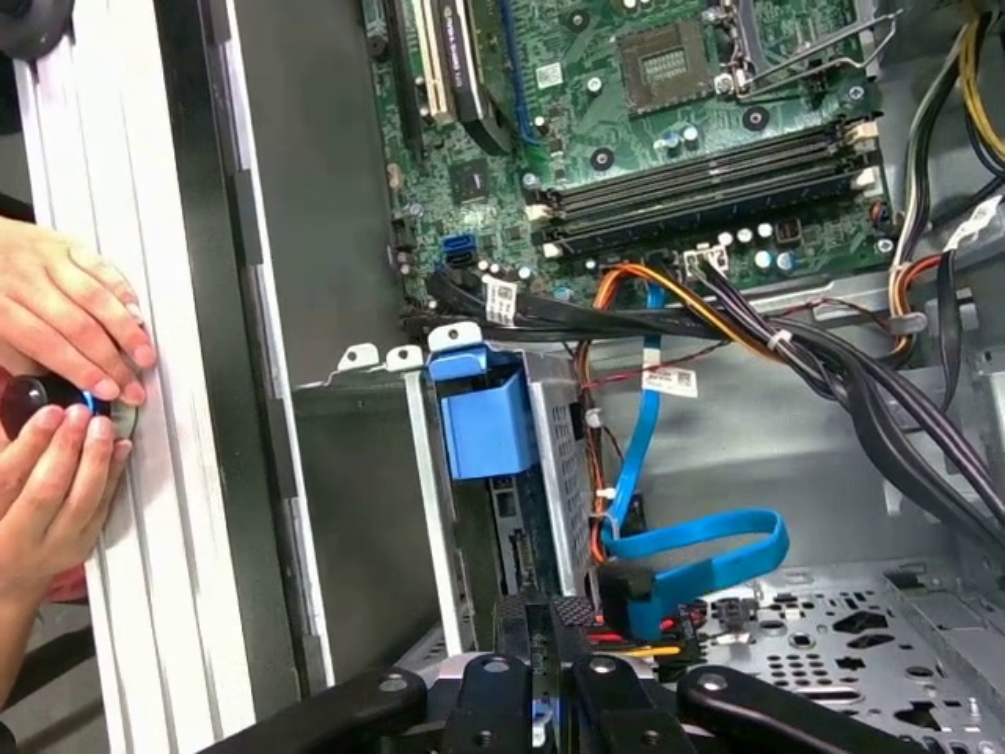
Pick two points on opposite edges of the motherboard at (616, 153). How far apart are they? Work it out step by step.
True span ~ 25.0 cm
Edges: (385, 153), (878, 153)
Apparent span = 878 - 385 = 493 px
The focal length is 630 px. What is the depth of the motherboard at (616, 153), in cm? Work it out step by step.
Depth = focal length * true span / apparent span = 630 * 25.0 / 493 = 31.9 cm
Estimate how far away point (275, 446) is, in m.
0.201
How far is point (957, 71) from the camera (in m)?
0.267
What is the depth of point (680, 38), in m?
0.308
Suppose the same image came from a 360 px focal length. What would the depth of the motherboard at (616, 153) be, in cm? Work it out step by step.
Depth = focal length * true span / apparent span = 360 * 25.0 / 493 = 18.3 cm
